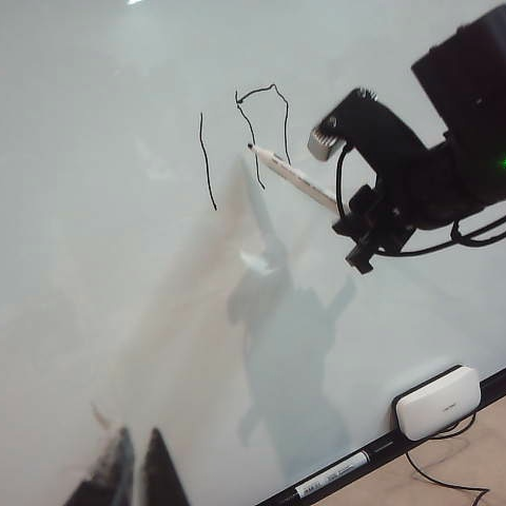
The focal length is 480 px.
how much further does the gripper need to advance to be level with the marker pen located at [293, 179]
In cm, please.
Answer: About 40.1 cm.
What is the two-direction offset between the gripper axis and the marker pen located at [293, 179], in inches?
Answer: The gripper should go 4.6 in to the right and 3.6 in down.
